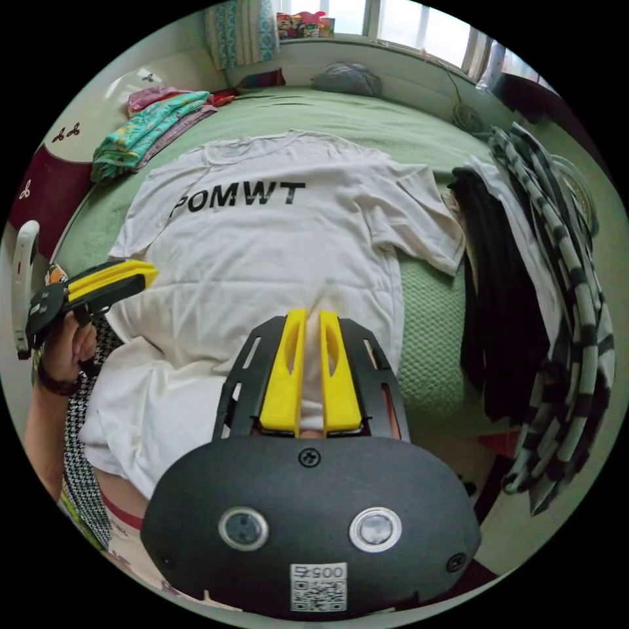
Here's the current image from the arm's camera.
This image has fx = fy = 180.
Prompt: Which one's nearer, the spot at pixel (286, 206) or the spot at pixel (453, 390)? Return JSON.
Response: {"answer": "spot at pixel (453, 390)"}

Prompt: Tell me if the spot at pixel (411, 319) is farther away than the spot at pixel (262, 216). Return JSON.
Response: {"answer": false}

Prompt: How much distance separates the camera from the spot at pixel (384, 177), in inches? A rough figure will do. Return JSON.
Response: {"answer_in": 8}

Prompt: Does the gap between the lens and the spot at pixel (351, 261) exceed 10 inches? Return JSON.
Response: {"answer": false}

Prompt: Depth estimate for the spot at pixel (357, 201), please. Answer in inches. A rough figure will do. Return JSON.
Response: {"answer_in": 8}

